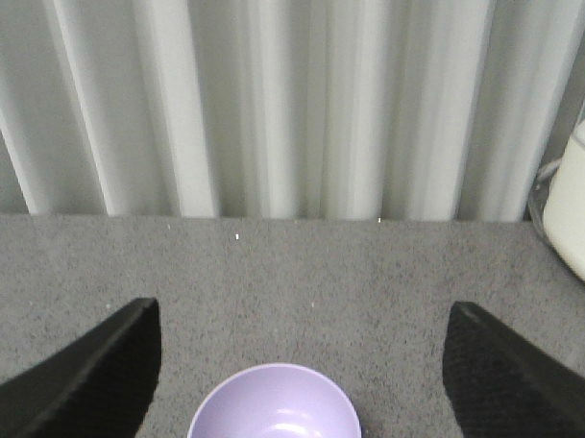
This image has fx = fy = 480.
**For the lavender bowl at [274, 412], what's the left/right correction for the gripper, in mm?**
From here, 27 mm to the left.

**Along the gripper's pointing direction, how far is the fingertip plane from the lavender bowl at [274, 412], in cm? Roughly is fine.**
24 cm forward.

